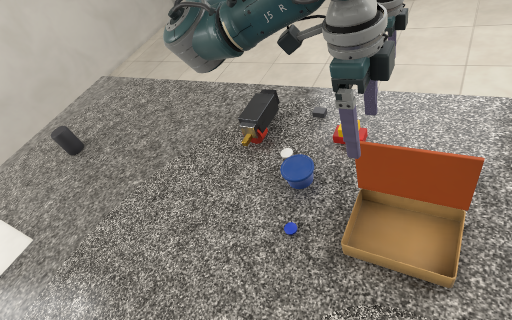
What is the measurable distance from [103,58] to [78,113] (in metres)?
2.567

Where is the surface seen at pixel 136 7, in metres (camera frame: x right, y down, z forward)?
(-1.538, -1.963, 4.069)

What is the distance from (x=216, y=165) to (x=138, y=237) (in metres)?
0.327

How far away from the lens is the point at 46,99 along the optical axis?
336.5 centimetres

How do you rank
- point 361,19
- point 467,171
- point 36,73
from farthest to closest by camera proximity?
point 36,73 > point 467,171 > point 361,19

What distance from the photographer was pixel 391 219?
0.748 m

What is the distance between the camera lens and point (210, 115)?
1.263m

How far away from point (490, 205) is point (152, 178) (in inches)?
38.54

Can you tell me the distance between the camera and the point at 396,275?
668mm

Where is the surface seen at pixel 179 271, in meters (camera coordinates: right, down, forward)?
(-0.202, 0.294, 0.834)

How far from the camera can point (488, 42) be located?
2.236 m

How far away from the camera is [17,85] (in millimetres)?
3125

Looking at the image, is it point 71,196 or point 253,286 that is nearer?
point 253,286

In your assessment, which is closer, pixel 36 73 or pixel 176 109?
pixel 176 109

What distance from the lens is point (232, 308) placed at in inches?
28.63

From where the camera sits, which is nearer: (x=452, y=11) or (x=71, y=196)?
(x=71, y=196)

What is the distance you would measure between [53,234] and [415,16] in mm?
3035

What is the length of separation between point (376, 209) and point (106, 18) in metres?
4.061

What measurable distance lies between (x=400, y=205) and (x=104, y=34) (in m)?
4.044

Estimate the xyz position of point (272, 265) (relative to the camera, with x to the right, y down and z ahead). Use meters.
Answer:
(0.040, 0.256, 0.767)

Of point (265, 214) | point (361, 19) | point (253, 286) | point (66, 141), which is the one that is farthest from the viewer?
point (66, 141)

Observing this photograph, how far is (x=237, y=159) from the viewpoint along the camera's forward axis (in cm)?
104.8

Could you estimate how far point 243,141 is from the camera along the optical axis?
1.013 meters
